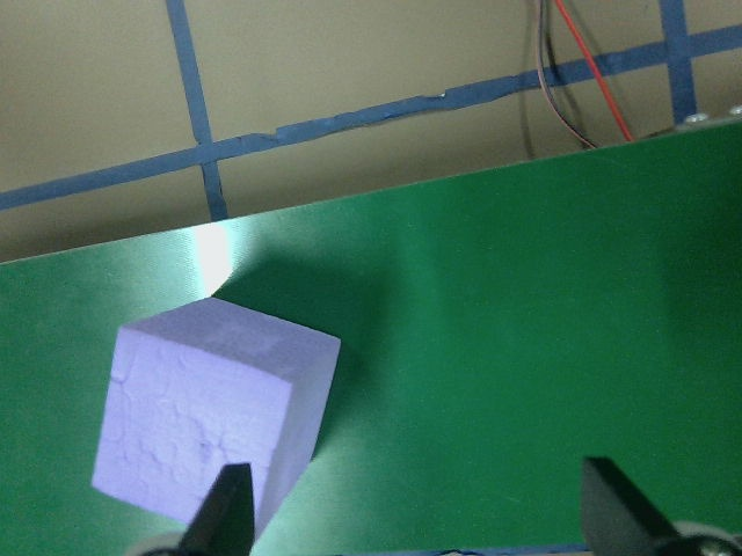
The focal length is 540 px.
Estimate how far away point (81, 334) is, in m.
0.239
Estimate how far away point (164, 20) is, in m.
0.284
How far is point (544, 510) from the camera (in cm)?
20.9
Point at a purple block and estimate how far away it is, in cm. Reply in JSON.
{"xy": [208, 424], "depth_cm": 17.8}
